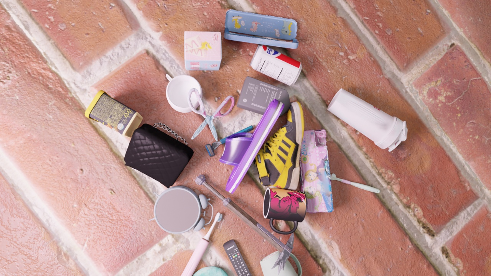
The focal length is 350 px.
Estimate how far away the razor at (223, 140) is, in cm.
96.6
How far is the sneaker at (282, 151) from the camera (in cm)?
93.4
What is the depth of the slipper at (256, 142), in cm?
91.3
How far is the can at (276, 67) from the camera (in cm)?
97.1
